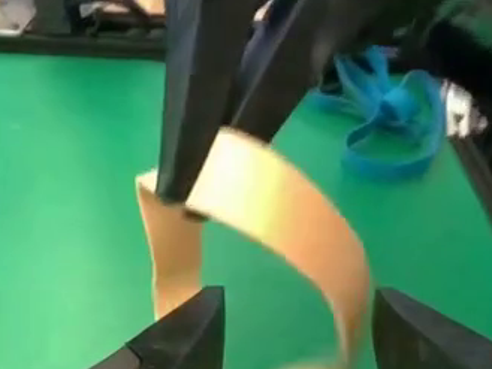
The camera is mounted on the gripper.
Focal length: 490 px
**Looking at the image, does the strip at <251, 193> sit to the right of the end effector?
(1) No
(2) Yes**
(1) No

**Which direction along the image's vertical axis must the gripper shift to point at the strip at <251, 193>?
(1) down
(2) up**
(2) up

